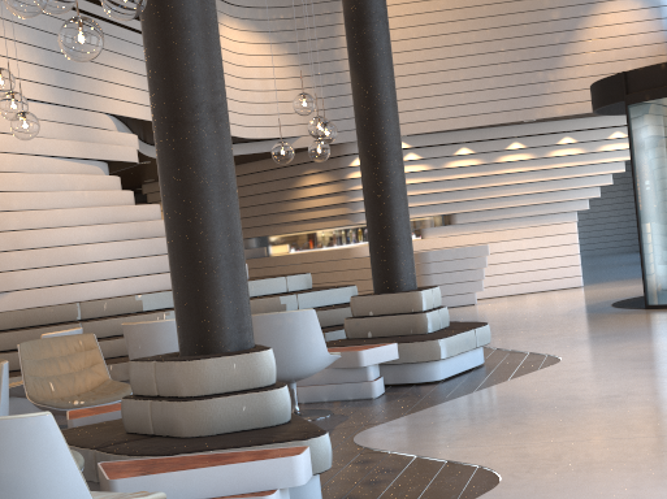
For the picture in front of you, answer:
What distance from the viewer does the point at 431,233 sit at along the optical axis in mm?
18823

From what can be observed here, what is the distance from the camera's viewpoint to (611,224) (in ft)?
111

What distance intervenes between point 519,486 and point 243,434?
1254 millimetres

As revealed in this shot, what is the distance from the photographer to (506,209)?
62.3 feet

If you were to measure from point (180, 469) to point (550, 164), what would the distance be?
15.1 metres

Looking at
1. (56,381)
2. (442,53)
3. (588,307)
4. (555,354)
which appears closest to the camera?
(56,381)

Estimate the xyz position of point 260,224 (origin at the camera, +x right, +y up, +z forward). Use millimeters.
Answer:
(-1258, 431, 19736)

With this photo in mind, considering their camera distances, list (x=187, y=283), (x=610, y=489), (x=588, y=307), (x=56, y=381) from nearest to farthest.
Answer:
(x=610, y=489) → (x=187, y=283) → (x=56, y=381) → (x=588, y=307)

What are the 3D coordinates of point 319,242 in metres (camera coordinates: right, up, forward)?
(-0.25, 0.12, 19.48)

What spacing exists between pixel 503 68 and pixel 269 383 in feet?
42.6

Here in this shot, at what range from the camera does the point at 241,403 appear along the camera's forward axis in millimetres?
5244

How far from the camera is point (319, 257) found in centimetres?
1911

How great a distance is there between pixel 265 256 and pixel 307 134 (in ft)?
11.0

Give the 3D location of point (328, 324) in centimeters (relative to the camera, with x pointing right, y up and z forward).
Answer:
(-5, -73, 1112)

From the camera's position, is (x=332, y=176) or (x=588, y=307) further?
(x=332, y=176)

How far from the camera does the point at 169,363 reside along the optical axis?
5.33m

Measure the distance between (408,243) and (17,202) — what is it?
3.59 meters

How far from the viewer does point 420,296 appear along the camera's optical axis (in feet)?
31.1

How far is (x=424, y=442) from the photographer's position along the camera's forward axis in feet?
21.2

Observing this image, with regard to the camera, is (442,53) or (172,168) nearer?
(172,168)

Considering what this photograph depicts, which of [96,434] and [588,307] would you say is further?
[588,307]

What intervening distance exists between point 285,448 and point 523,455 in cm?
166

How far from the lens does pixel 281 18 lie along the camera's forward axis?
17.7 metres
